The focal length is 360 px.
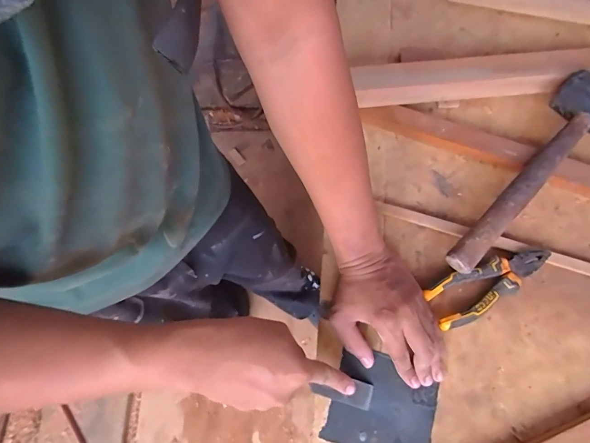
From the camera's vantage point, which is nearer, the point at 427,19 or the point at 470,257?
the point at 470,257

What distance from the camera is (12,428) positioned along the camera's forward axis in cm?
121.8

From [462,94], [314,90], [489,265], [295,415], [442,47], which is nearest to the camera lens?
[314,90]

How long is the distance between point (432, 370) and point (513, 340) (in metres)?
0.102

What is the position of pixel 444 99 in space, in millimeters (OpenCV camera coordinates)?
(214, -174, 506)

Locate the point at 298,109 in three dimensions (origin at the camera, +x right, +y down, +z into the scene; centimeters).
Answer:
(0.4, -8.8, 28.6)

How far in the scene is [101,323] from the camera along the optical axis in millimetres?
300

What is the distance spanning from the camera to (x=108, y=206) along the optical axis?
11.26 inches

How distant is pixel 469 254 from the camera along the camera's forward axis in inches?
15.53

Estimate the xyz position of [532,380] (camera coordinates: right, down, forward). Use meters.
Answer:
(0.258, 0.172, 0.381)

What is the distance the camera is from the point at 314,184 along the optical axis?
1.163 ft

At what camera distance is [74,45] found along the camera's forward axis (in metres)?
0.177

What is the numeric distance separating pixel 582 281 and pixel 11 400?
56.5cm

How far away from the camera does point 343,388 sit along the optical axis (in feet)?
1.252

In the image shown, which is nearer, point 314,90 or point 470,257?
point 314,90

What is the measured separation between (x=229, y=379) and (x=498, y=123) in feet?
1.578

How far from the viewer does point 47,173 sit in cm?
22.2

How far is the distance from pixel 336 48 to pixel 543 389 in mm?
404

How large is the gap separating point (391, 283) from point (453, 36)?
42.1cm

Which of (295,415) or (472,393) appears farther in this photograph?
(295,415)

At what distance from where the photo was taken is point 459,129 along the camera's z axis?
48.8cm

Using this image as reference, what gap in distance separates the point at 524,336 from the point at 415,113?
310 millimetres

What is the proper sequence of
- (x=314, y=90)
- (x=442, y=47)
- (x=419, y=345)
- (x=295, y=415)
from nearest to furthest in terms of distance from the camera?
(x=314, y=90) → (x=419, y=345) → (x=442, y=47) → (x=295, y=415)
